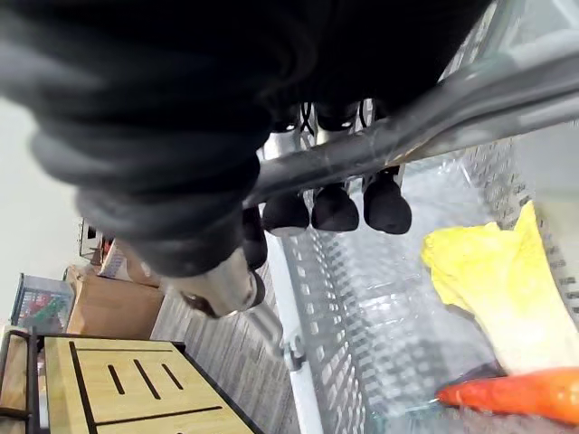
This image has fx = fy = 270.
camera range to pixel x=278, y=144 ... 12.1 cm
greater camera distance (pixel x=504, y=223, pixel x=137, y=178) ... pixel x=504, y=223
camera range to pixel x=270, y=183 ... 9.6 cm
